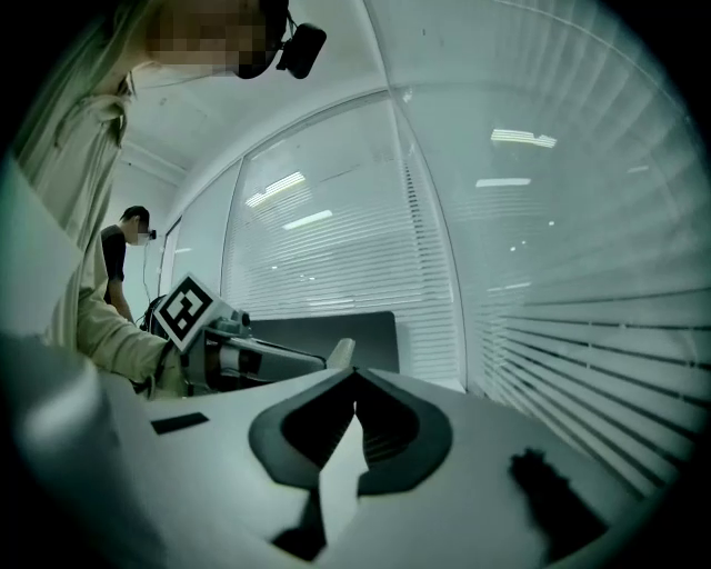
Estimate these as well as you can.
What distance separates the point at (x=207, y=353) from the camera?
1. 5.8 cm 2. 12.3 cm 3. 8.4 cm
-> 2
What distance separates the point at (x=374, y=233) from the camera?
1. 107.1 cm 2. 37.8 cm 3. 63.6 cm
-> 3
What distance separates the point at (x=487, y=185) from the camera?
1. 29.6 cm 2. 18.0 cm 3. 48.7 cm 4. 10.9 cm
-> 3
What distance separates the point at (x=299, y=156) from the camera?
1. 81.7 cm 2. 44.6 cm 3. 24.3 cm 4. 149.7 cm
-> 1
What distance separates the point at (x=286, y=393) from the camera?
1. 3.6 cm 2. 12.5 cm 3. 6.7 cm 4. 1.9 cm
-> 3
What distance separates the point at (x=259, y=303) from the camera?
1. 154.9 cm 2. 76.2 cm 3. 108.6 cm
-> 2
